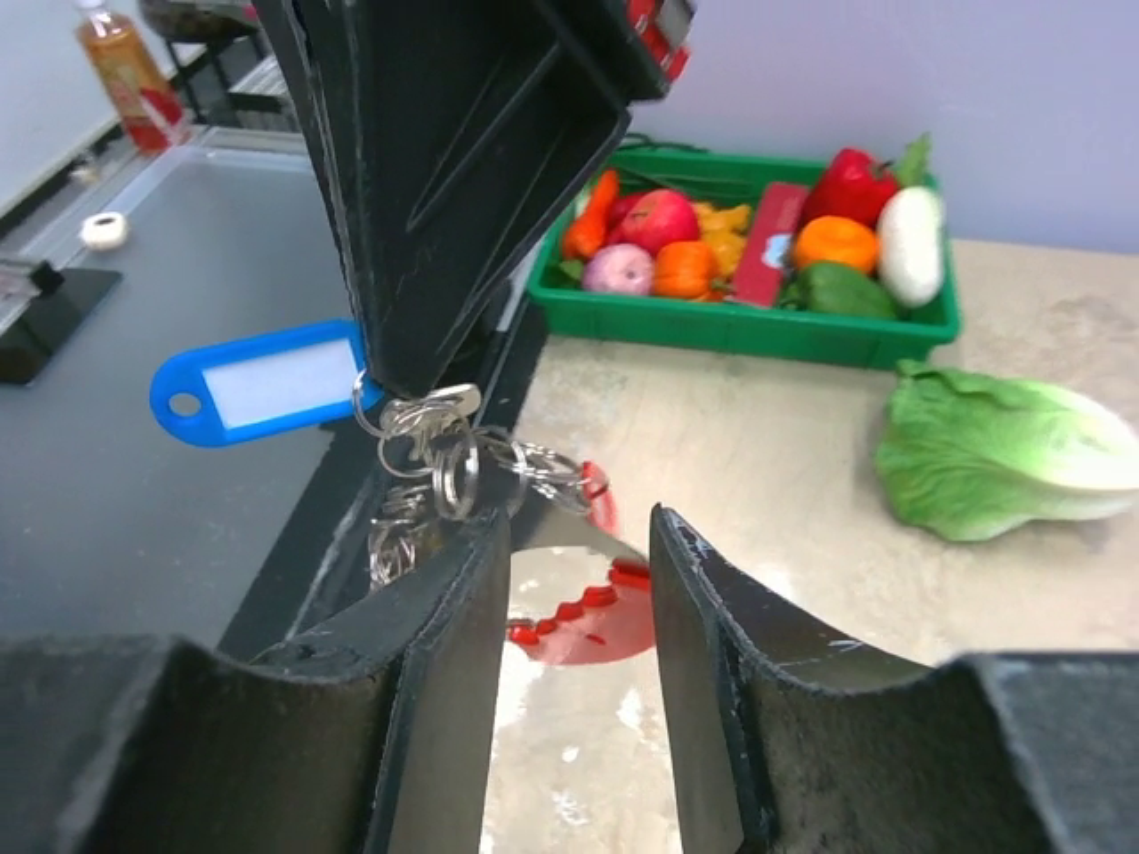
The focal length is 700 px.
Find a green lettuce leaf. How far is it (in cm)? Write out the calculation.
Pixel: (983, 454)
Endpoints: (996, 537), (1022, 380)
Apparent size = √((1022 - 996)² + (537 - 380)²) = 159 px
Physical size ≈ 11.3 cm
Depth = focal length × physical size / apparent size = 700 × 11.3 / 159 = 49.7 cm
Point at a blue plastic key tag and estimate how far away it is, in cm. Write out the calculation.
Pixel: (232, 392)
Endpoints: (151, 410), (363, 365)
Apparent size = √((363 - 151)² + (410 - 365)²) = 217 px
Physical size ≈ 4.3 cm
Depth = focal length × physical size / apparent size = 700 × 4.3 / 217 = 13.9 cm
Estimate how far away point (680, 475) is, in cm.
56.8
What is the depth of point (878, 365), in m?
0.616
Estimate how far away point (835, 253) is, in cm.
63.6
